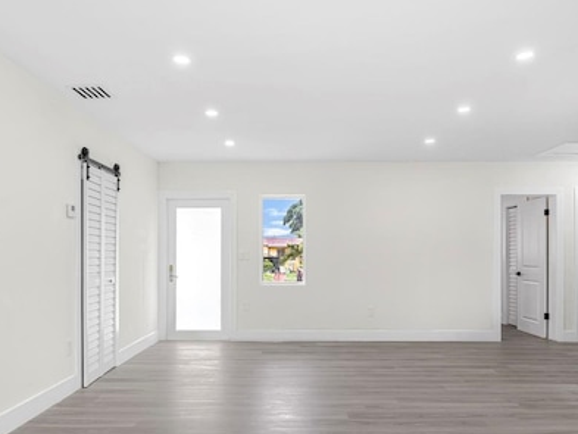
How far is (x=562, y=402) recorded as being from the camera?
12.8ft

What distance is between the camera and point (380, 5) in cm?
252

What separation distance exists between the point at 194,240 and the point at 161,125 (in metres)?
2.29

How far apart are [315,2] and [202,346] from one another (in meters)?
4.75

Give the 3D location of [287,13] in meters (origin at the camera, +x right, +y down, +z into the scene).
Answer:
(-0.01, -1.08, 2.60)

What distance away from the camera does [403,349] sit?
239 inches

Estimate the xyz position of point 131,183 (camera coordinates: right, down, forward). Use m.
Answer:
(-1.89, -0.40, 5.67)

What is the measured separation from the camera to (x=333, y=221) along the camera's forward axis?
266 inches

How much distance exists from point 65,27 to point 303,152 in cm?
365

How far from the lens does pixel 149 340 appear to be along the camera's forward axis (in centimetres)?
605

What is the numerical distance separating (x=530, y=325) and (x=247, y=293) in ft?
14.1

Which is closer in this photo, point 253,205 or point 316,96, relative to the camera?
point 316,96

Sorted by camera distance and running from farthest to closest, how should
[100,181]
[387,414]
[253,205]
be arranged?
[253,205] > [100,181] > [387,414]

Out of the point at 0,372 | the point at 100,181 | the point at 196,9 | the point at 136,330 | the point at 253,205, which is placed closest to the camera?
the point at 196,9

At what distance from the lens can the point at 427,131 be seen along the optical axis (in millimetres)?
5122

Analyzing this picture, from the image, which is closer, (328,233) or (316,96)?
(316,96)

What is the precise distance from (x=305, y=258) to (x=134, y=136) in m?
2.84

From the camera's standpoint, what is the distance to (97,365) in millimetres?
4484

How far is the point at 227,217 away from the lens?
21.9 ft

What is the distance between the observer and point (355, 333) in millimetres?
6646

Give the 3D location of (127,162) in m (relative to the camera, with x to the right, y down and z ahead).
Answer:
(-1.89, -0.63, 5.51)

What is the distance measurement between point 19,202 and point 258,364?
2.95 m
